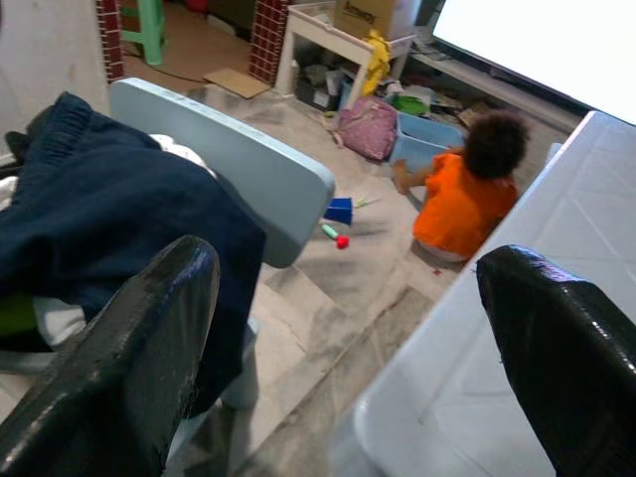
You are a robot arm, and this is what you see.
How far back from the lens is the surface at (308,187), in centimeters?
Depth: 47.8 cm.
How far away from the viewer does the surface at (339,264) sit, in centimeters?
113.9 cm.
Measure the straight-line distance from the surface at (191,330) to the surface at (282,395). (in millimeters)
That's roughly 865 mm.
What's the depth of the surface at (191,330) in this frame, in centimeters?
About 8.1 cm.
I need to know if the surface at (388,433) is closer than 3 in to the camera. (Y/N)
N
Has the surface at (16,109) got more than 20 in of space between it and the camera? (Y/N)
Y
